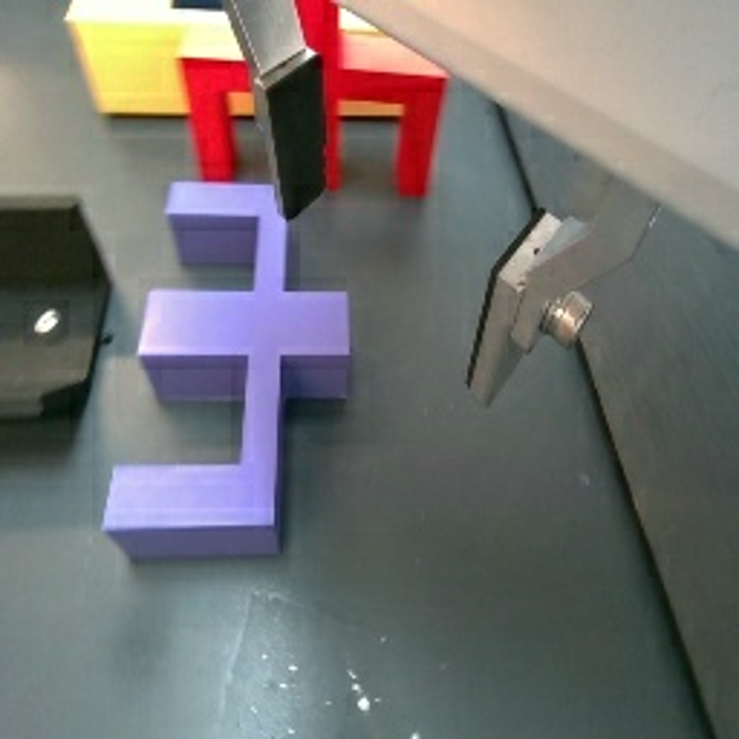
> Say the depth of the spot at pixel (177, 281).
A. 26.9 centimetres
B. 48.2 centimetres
A. 26.9 centimetres
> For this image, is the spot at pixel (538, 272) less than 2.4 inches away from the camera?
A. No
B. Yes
A. No
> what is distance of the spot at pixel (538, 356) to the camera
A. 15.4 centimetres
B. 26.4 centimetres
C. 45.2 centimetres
B. 26.4 centimetres
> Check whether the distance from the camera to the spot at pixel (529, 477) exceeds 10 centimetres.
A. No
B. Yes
B. Yes
